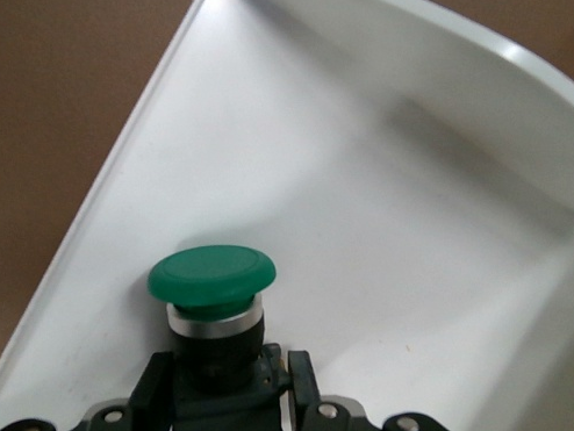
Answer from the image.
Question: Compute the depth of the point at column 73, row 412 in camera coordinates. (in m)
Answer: 0.151

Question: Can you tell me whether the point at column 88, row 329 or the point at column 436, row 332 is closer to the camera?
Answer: point at column 88, row 329

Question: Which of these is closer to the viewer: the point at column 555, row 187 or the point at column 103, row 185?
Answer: point at column 103, row 185

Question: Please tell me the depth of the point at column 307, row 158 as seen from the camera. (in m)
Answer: 0.156

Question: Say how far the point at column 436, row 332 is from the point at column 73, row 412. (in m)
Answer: 0.138

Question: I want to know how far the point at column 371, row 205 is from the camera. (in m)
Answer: 0.166

